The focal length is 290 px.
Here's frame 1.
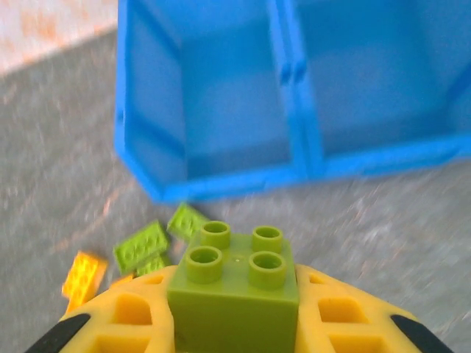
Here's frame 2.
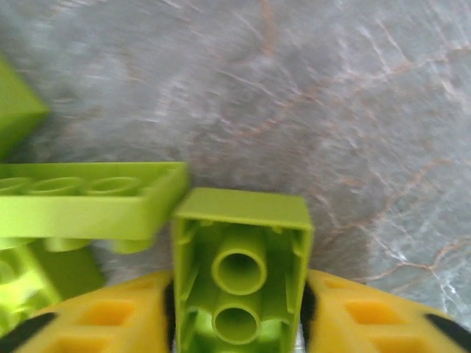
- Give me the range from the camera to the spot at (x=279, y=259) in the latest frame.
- 81 mm.
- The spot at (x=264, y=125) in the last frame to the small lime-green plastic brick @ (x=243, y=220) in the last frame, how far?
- 29 mm.
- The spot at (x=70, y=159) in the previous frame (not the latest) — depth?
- 397 mm.
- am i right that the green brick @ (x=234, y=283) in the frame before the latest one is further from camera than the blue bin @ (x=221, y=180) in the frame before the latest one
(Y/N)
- N.
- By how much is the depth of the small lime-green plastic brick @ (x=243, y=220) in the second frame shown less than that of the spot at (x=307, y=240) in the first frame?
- 219 mm.
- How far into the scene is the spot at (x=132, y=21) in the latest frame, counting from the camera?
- 78 mm.
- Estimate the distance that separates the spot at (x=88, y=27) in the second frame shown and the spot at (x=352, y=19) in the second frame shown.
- 71 mm.
